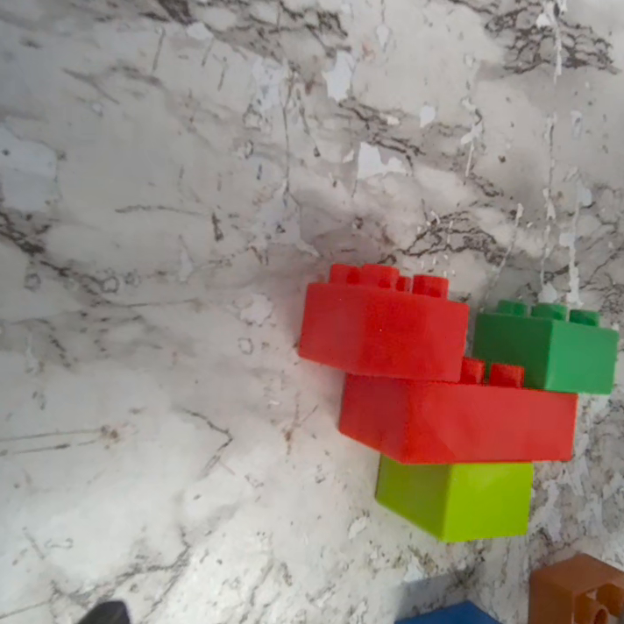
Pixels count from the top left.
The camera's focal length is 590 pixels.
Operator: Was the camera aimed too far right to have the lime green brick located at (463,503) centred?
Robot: No.
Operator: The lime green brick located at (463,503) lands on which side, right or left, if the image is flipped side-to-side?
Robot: Left.
